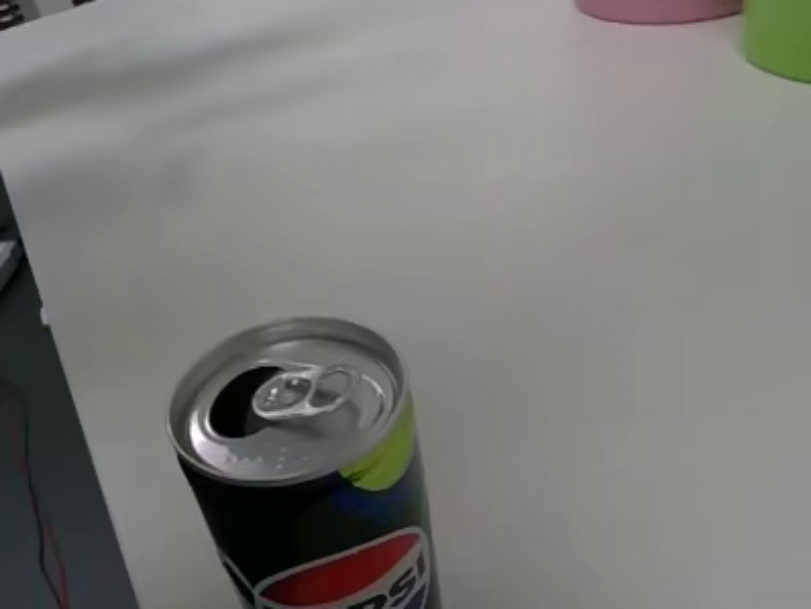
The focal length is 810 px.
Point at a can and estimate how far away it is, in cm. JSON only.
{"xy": [310, 473], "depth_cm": 15.6}
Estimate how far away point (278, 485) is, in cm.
15.6
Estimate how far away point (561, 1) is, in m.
0.621
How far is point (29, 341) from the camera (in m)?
2.004
